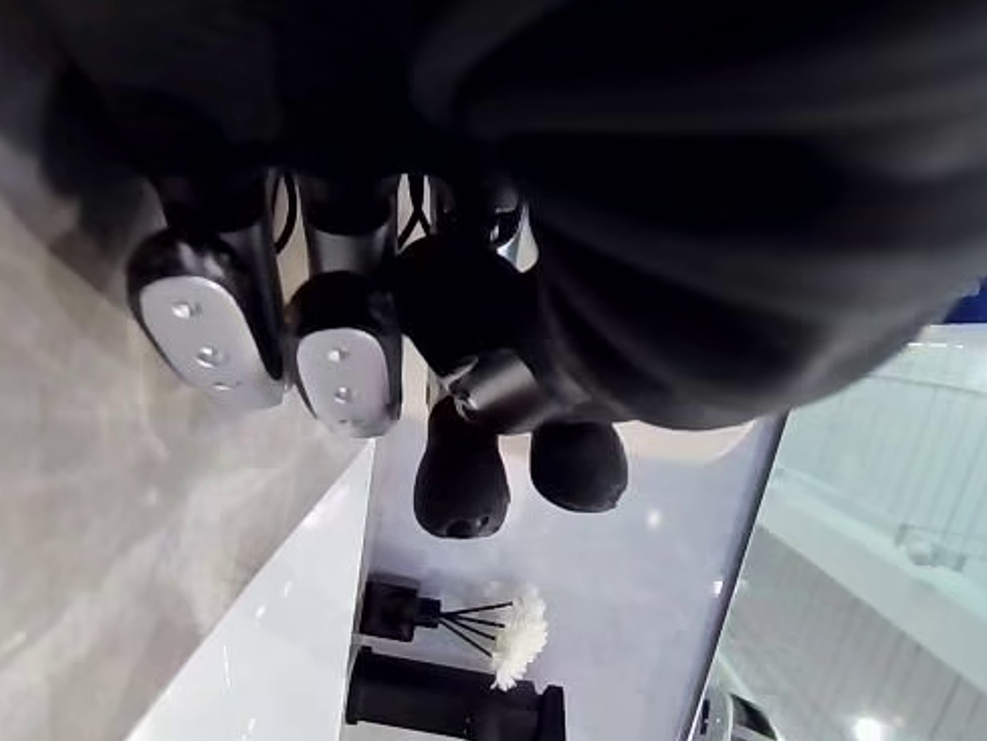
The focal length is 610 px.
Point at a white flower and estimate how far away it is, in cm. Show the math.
Pixel: (523, 632)
Edges: (506, 688), (536, 590)
Span in pixels = sqrt((536 - 506)^2 + (688 - 590)^2) = 102 px
Physical span: about 7.6 cm
Distance = focal length * physical span / span in pixels = 610 * 7.6 / 102 = 45.5 cm
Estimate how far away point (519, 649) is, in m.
0.43
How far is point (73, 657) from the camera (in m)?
0.07
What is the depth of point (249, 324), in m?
0.09
